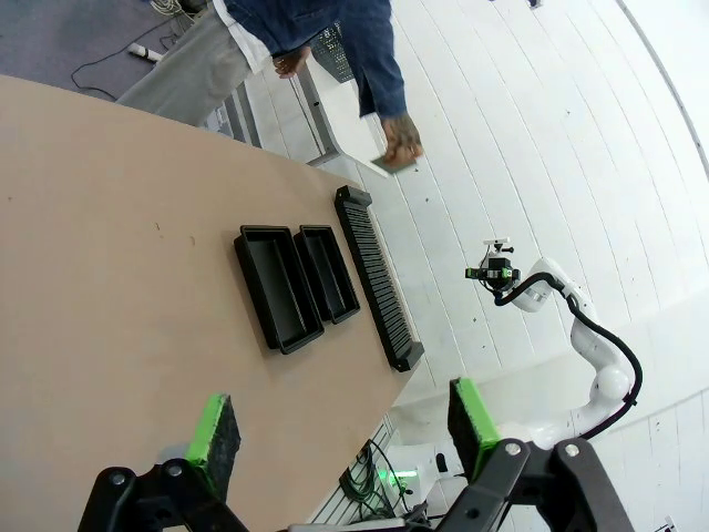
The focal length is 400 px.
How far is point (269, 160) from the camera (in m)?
0.744
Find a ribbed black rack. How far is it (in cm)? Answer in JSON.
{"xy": [402, 351], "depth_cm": 99.0}
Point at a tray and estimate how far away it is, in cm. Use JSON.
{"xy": [271, 266], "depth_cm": 63.0}
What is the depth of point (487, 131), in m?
1.988
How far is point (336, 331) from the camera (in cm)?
75.7
